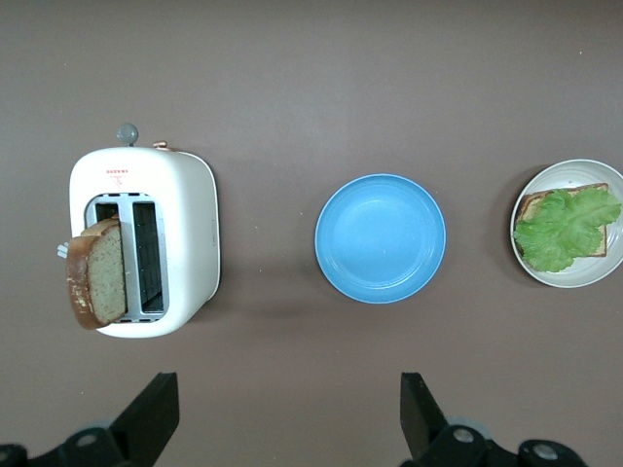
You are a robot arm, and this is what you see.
Operator: To back off from the toaster, should the gripper head right or left in the camera's view?
Robot: right
Operator: With the camera held level facing south, which way from centre lies the toaster, east or west?
Robot: east
